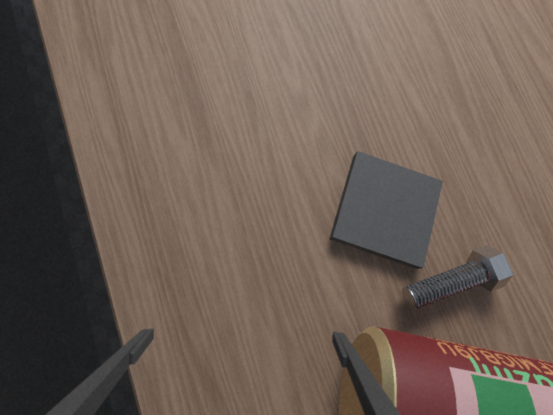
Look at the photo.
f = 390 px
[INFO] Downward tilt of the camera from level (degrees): 76°
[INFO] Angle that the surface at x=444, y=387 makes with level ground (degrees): 26°
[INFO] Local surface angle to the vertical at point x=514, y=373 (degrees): 40°
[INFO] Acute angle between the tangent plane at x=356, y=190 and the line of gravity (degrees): 90°
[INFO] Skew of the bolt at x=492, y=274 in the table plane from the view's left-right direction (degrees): 19°
